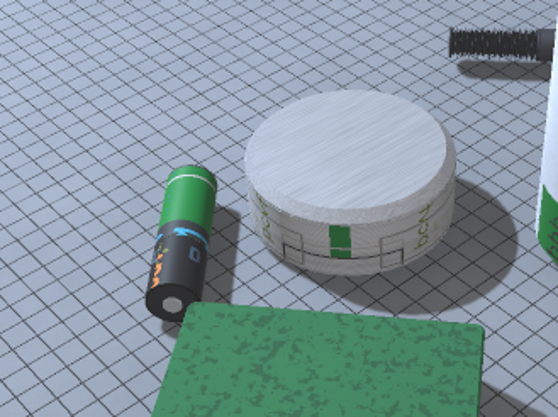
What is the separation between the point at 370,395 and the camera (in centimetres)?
37.1

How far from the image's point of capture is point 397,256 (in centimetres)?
44.6

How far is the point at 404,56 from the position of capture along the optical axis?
0.567 m

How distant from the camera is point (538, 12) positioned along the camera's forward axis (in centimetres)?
59.0

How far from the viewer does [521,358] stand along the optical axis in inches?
16.35

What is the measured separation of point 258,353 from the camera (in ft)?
1.276
